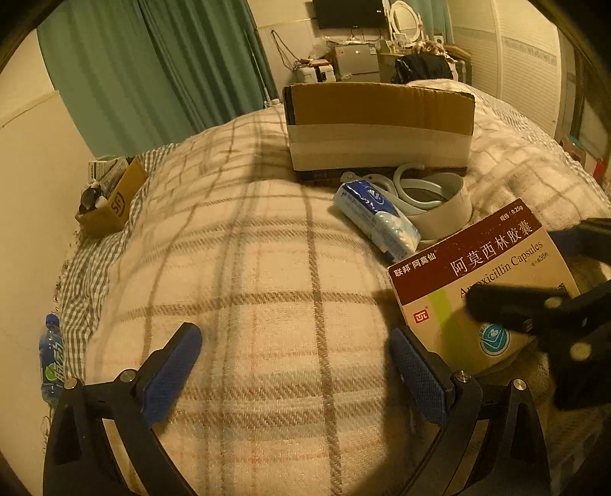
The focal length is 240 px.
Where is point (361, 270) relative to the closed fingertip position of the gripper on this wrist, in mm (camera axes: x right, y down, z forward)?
(40, -29, 10)

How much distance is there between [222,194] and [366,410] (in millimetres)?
196

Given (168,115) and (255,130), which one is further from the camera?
(168,115)

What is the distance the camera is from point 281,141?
1.178 ft

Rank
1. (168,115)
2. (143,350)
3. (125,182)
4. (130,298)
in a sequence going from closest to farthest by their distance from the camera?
(143,350) < (130,298) < (125,182) < (168,115)

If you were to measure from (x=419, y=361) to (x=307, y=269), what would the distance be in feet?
0.246

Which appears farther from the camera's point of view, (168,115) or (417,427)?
(168,115)

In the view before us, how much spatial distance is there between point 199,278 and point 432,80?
658mm

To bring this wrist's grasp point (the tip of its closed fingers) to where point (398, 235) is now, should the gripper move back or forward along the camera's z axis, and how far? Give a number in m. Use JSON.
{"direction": "forward", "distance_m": 0.023}

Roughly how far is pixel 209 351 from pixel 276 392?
0.110ft

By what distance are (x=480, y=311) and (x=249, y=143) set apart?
37.4 cm

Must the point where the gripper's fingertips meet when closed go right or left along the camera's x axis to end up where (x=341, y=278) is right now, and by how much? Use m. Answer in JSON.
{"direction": "right", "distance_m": 0.025}

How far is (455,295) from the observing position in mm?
95

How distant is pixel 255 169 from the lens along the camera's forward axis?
0.830 feet

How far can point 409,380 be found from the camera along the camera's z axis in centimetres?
8.3

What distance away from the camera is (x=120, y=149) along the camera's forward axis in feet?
2.715

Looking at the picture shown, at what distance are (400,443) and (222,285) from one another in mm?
114

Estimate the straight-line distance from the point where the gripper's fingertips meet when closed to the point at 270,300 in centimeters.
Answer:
2.7

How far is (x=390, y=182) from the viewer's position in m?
0.213

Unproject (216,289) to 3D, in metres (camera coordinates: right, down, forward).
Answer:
(-0.041, 0.014, 0.114)

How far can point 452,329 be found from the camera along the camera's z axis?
8.9 cm

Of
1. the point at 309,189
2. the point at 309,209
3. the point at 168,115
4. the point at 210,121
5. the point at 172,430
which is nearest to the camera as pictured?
the point at 172,430

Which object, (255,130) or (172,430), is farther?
(255,130)

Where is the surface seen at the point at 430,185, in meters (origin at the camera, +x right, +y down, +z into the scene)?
(0.138, -0.078, 0.204)

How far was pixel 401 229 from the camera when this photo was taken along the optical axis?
15.6cm

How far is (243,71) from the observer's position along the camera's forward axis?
1683 mm

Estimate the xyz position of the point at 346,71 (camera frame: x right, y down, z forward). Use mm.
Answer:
(423, -1612, 1487)
